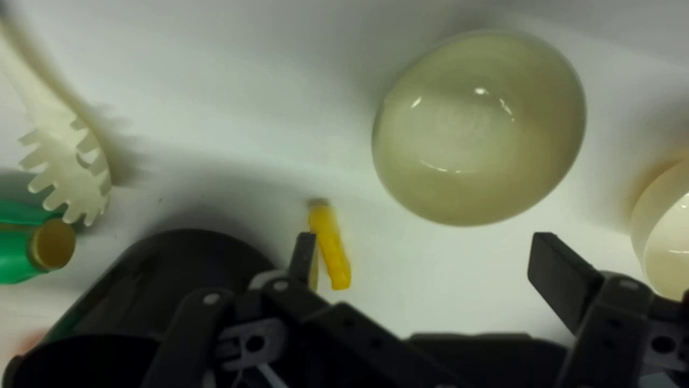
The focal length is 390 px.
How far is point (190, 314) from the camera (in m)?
0.101
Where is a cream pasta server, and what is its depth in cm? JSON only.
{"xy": [70, 162], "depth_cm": 19.2}
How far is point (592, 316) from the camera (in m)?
0.094
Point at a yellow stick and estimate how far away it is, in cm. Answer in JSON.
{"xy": [331, 250], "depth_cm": 22.0}
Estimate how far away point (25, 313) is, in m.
0.264
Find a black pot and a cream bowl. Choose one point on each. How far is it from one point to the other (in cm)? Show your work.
Black pot: pixel (188, 258), depth ≈ 19.9 cm
Cream bowl: pixel (479, 134), depth ≈ 18.2 cm
Difference across the image ≈ 15.3 cm
Depth difference = 19.9 - 18.2 = 1.7 cm
Total distance = √(difference across the image² + depth difference²) = √(15.3² + 1.7²) = 15.4 cm
